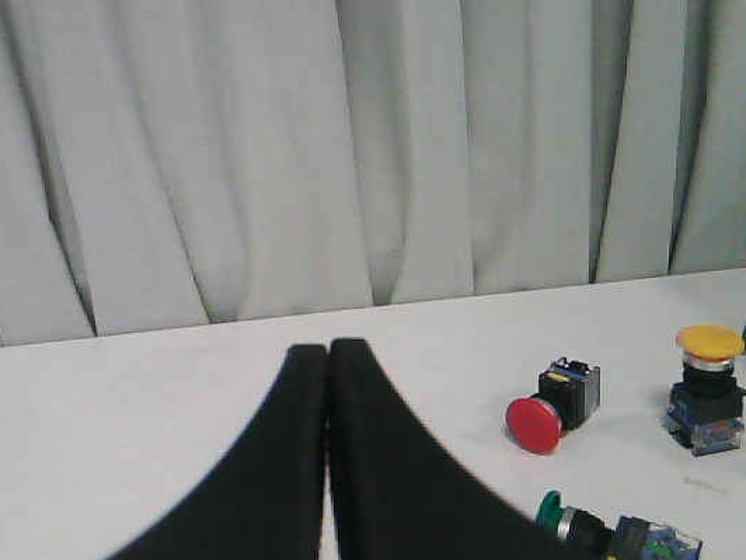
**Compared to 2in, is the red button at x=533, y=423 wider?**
No

